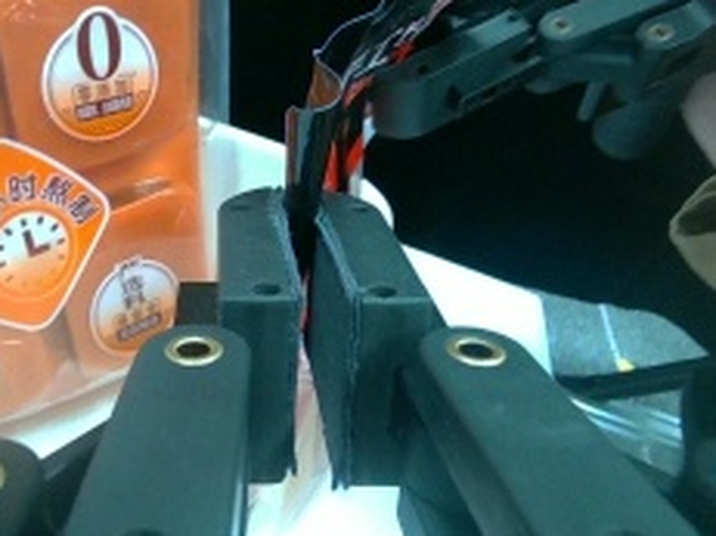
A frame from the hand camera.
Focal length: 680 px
Would you say pixel <199, 391> lies more than 1.5 inches from where the camera is?
=> yes
Would you say pixel <60, 88> lies more than 3 inches from where the camera is?
=> yes
Would you say pixel <466, 367> lies more than 1 inch from where the camera is?
=> yes
Would you say pixel <10, 190> lies more than 4.7 inches from where the camera is?
=> yes
Would you say pixel <423, 271> lies more than 20 inches from where the camera is?
=> no
Would you say pixel <630, 97> lies more than 15 inches from where the camera is?
=> no
